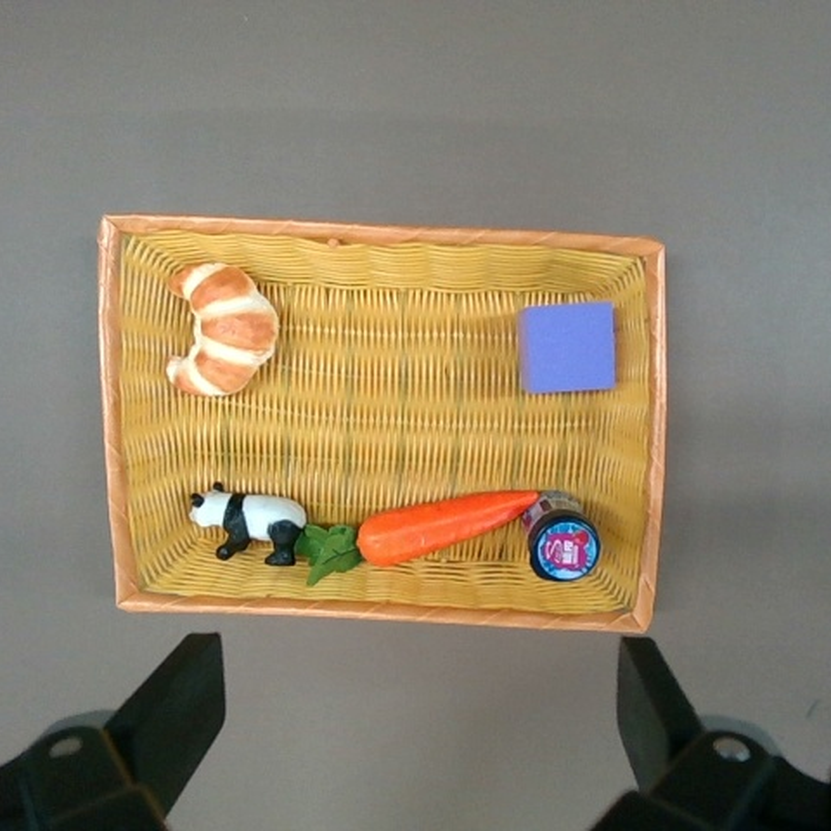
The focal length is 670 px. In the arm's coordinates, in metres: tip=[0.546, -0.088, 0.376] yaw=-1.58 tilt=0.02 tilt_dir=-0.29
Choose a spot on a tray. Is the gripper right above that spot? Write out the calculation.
Tray: at (407, 399)
Spot straight below the gripper: (447, 471)
Gap right in the image ≈ -0.031 m
Gap up in the image ≈ 0.058 m
Image right, in the arm's axes = (cos(yaw), sin(yaw)) = (cos(-1.58), sin(-1.58)) = (-0.009, -1.000)
Image up, in the arm's axes = (-sin(yaw), cos(yaw)) = (1.000, -0.009)
Move = gap right · image right + gap up · image up = -0.031 · (-0.009, -1.000) + 0.058 · (1.000, -0.009) = (0.058, 0.030) m
Goal = tip + move = (0.546, -0.088) + (0.058, 0.030) = (0.604, -0.058) m
Distance to move = √(0.058² + 0.030²) = 0.065 m
Lined up (within 0.02 m)? 0.065 ≥ 0.02, so no
